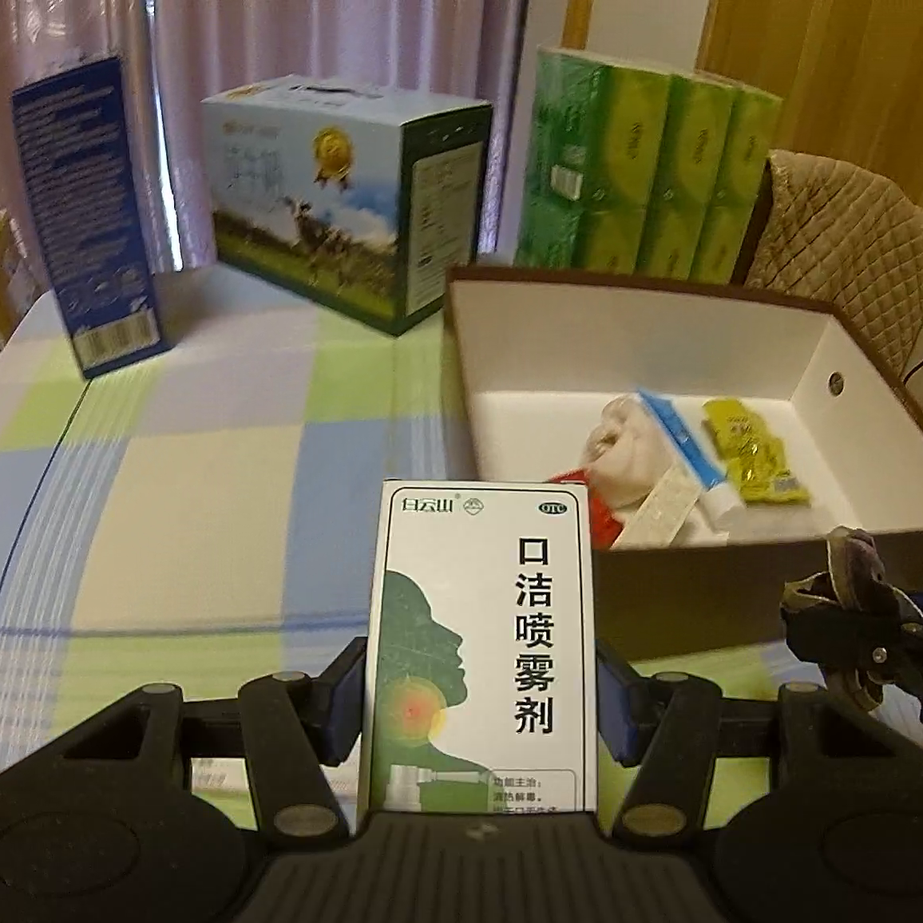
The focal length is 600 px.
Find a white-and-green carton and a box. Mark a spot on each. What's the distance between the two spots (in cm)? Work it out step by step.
White-and-green carton: pixel (481, 718), depth ≈ 12.7 cm
Box: pixel (343, 188), depth ≈ 43.8 cm
Difference across the image ≈ 33.3 cm
Depth difference = 43.8 − 12.7 = 31.1 cm
Straight-line distance = √(difference across the image² + depth difference²) = √(33.3² + 31.1²) = 45.6 cm
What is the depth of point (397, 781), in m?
0.121
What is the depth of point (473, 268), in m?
0.393
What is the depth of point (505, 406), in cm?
47.3
